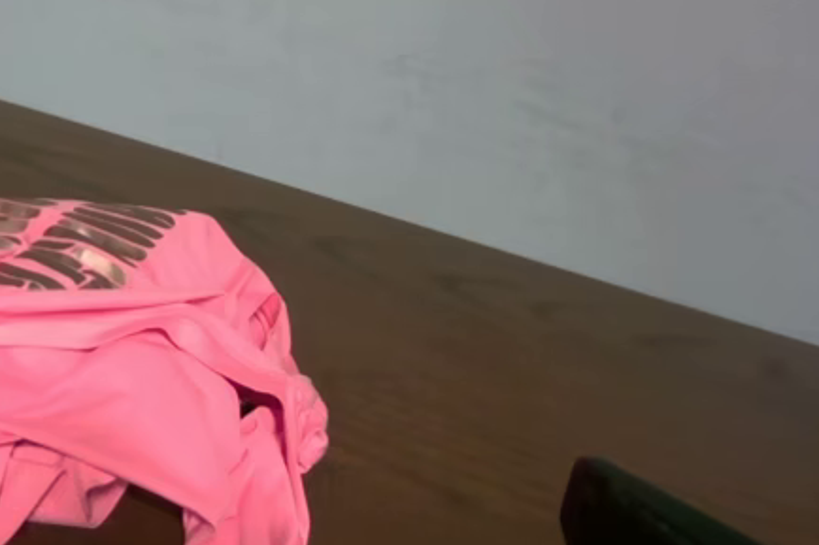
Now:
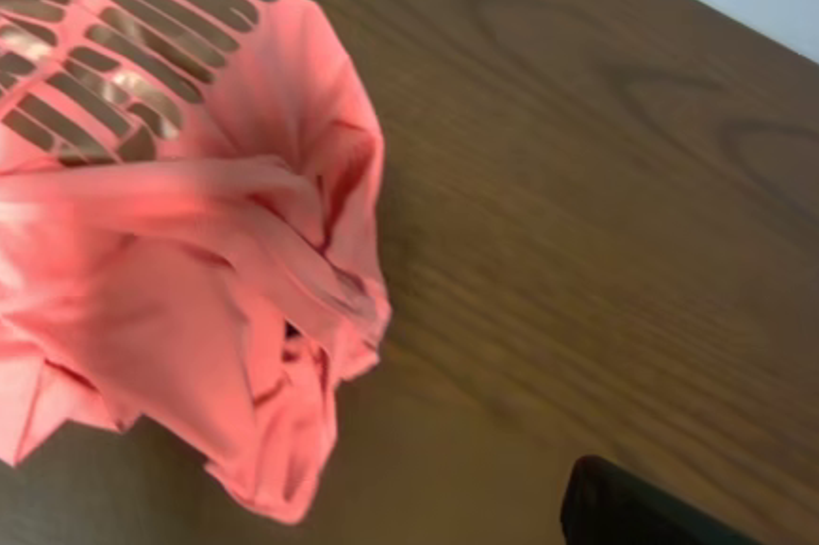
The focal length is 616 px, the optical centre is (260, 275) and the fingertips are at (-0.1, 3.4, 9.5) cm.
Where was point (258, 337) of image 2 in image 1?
[219, 408]
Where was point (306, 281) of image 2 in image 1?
[250, 362]
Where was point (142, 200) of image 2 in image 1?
[104, 308]
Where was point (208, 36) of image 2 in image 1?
[139, 230]
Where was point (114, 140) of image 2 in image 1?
[73, 284]
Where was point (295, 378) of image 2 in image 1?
[258, 450]
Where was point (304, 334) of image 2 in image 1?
[257, 406]
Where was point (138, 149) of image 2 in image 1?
[94, 287]
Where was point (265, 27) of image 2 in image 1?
[180, 227]
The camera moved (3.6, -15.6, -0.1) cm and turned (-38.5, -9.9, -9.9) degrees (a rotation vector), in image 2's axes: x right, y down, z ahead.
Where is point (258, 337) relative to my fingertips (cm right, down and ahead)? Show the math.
In image 1: (219, 408)
Lens distortion: small
With the camera's turn undone = (219, 408) rotated by (38.5, 9.9, 9.9) degrees = (346, -29)
Shift in y = -29 - 337 = -366 px
Pixels from centre = -29 - 275 = -304 px
Depth = (focal length * move down - pixels from centre * move ahead) / shift = (616 * (-15.6) - (-304) * (-0.1)) / (-366) = (-9609.6 - 30.4) / (-366) = -9640 / (-366) = 26.3 cm
Right of the camera = (x - centre x) * depth / focal length = (258 - 260) * 26.3 / 616 = -0.1 cm
Down from the camera = (y - centre y) * depth / focal length = (337 - 275) * 26.3 / 616 = 2.6 cm
Offset = (right, down, depth) - fingertips = (-0.1, 2.6, 26.3) - (-0.1, 3.4, 9.5) = (0.0, -0.8, 16.8) cm
If I closed now, would that point be between the fingertips? no
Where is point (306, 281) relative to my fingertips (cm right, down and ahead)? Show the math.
In image 1: (250, 362)
Lens distortion: small
With the camera's turn undone = (250, 362) rotated by (38.5, 9.9, 9.9) degrees = (392, -81)
Shift in y = -81 - 281 = -362 px
Pixels from centre = -81 - 275 = -356 px
Depth = (focal length * move down - pixels from centre * move ahead) / shift = (616 * (-15.6) - (-356) * (-0.1)) / (-362) = (-9609.6 - 35.6) / (-362) = -9645.2 / (-362) = 26.6 cm
Right of the camera = (x - centre x) * depth / focal length = (306 - 260) * 26.6 / 616 = 2.0 cm
Down from the camera = (y - centre y) * depth / focal length = (281 - 275) * 26.6 / 616 = 0.3 cm
Offset = (right, down, depth) - fingertips = (2.0, 0.3, 26.6) - (-0.1, 3.4, 9.5) = (2.1, -3.1, 17.1) cm
If I closed now, would that point be between the fingertips? no
